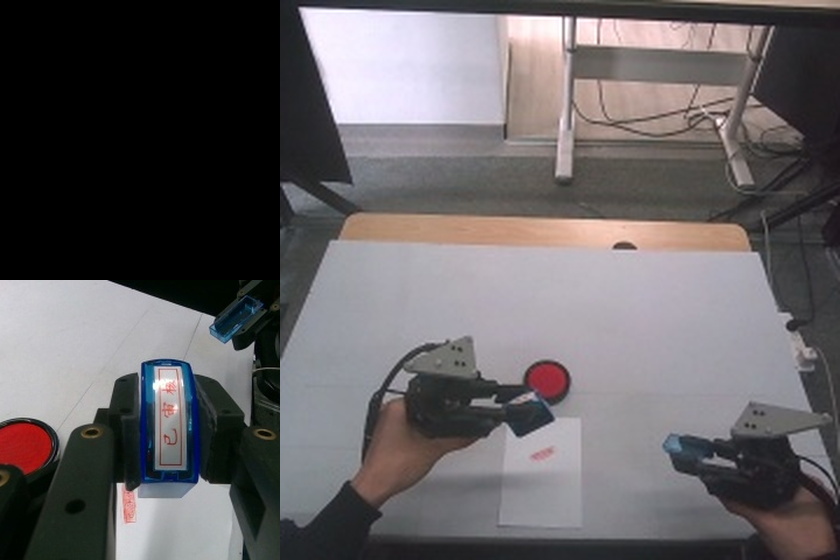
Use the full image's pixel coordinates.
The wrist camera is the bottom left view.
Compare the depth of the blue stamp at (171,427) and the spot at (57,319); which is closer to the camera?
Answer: the blue stamp at (171,427)
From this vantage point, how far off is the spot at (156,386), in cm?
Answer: about 9 cm
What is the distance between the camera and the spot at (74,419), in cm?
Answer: about 27 cm
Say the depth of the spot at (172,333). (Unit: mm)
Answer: about 413 mm
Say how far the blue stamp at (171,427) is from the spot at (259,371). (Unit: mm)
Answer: about 824 mm
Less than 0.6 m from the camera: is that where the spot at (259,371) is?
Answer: no
